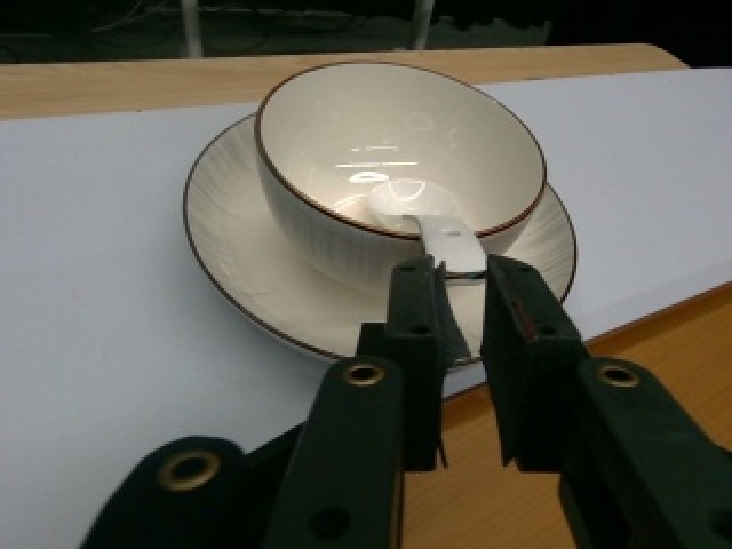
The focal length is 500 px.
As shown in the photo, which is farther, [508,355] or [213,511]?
[508,355]

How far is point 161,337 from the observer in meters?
0.197

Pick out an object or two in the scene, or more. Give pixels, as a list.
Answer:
- bowl [403,147]
- saucer [236,245]
- white spoon [447,234]

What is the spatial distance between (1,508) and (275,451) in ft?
0.458

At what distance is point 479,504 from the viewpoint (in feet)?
0.542

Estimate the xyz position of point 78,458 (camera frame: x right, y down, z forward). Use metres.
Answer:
(-0.090, 0.058, 0.165)

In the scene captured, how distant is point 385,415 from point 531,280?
0.045m

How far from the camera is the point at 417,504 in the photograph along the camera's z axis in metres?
0.164

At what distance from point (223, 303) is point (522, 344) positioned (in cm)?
16.3

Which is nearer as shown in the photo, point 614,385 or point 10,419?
point 614,385

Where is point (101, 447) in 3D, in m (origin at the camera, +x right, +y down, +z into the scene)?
(-0.085, 0.056, 0.168)

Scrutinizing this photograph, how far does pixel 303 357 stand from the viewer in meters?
0.199

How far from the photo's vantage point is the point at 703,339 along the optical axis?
210mm

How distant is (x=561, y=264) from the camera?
0.208 meters

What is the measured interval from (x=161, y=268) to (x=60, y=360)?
5.2 centimetres

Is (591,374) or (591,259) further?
(591,259)

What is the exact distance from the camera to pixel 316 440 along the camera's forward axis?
0.056m

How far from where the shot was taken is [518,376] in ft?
0.247
